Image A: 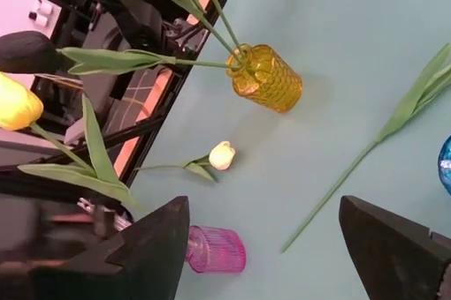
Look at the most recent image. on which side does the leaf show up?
Right
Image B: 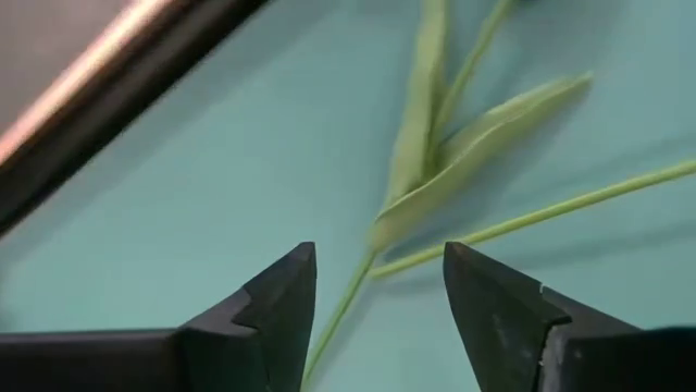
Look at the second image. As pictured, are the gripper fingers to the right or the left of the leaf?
Left
